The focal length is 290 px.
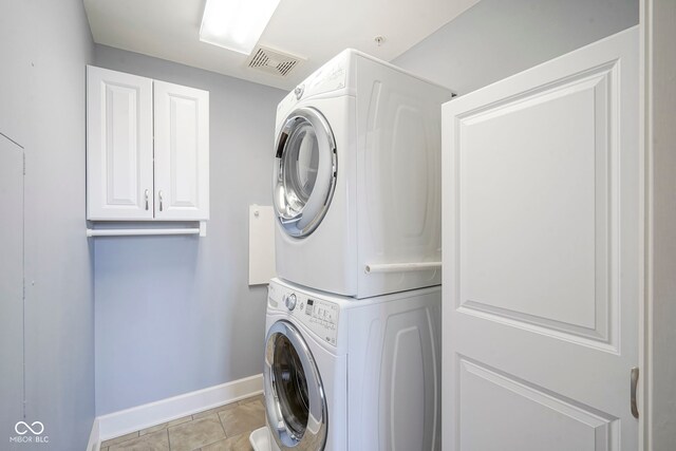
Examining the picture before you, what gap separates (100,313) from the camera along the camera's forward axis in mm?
1941

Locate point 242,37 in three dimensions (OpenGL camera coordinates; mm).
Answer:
(-586, 1153, -1773)

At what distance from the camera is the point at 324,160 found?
3.99 ft

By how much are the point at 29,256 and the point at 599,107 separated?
1604 millimetres

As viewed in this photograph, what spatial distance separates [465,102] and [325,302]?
0.92 meters

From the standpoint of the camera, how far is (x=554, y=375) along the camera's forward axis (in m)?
0.79

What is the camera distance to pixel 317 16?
170 cm

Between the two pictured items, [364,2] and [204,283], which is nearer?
[364,2]

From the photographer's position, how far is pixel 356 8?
163 cm

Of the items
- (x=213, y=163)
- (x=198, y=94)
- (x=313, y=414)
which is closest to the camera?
(x=313, y=414)

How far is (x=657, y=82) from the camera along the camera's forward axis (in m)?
0.49

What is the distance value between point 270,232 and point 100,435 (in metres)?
1.75

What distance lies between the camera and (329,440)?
1.10 m

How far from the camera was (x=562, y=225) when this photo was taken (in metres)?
0.79

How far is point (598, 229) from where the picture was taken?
724mm

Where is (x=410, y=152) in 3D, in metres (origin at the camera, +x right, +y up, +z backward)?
(0.34, 0.34, -1.35)

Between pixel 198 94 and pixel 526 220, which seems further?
pixel 198 94

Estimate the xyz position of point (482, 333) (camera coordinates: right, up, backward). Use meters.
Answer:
(0.49, -0.36, -0.98)

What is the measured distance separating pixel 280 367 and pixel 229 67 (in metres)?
2.17

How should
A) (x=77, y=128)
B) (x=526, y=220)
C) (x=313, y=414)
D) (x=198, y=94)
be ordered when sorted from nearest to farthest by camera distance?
1. (x=526, y=220)
2. (x=313, y=414)
3. (x=77, y=128)
4. (x=198, y=94)

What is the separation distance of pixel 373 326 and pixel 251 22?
1748 mm

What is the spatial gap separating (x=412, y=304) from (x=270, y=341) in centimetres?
75

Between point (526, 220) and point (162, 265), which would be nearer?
point (526, 220)
